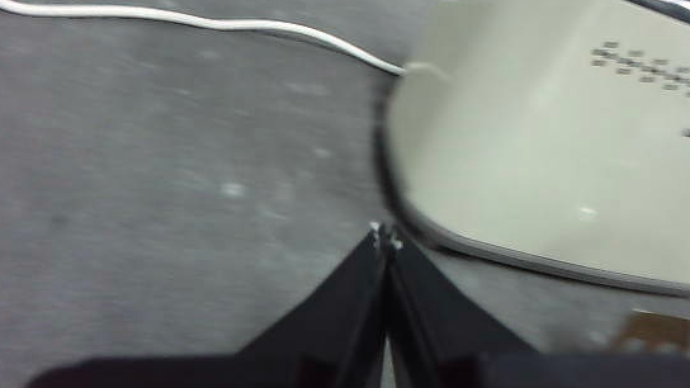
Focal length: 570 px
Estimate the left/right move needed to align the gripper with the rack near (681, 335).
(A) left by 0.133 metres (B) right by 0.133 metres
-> (B)
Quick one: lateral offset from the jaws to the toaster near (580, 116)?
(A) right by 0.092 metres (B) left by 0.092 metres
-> (A)
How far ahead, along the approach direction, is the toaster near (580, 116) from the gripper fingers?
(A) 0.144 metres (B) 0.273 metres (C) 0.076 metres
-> (A)
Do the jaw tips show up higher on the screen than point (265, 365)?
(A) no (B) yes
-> (B)
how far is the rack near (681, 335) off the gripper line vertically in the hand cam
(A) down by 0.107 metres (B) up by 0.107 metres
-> (A)
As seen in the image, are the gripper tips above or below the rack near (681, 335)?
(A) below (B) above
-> (B)
